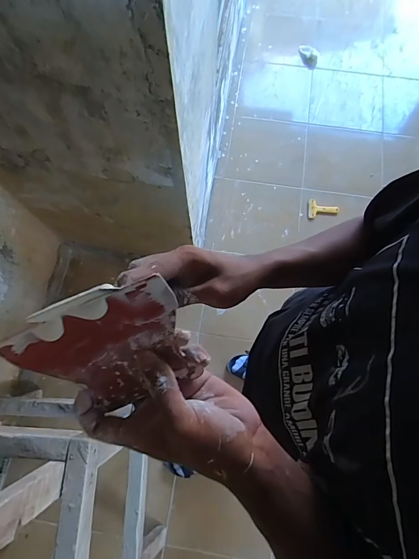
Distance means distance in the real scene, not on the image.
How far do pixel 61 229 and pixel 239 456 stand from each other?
1268mm

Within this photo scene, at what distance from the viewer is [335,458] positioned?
0.885 ft

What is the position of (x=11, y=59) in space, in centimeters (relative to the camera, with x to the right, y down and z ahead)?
(-34.8, -38.6, 59.4)

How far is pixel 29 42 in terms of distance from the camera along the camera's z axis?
557 millimetres

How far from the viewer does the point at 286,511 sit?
25.9 centimetres

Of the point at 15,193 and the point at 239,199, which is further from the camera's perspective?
the point at 239,199

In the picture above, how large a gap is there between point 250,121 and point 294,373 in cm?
170.5

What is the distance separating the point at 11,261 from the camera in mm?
1153

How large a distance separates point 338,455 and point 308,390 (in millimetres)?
91

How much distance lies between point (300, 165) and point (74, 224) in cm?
111.7

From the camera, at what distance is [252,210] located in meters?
1.632

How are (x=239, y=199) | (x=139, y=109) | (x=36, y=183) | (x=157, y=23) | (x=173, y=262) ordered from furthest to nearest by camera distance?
(x=239, y=199), (x=36, y=183), (x=139, y=109), (x=157, y=23), (x=173, y=262)

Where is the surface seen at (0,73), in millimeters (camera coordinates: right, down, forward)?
(-388, -383, 628)

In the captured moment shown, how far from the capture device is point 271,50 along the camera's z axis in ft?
7.669

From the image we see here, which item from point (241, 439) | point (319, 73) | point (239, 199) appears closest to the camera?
point (241, 439)

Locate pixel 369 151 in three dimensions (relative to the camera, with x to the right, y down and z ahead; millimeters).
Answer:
(824, -660, 1741)

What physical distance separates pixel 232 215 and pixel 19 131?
3.286 ft

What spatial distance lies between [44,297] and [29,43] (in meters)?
1.001

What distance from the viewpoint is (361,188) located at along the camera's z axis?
1655 mm

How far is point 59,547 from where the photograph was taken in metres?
0.554

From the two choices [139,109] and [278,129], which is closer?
[139,109]

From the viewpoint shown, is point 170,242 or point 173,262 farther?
point 170,242

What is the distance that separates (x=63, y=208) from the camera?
1.145m
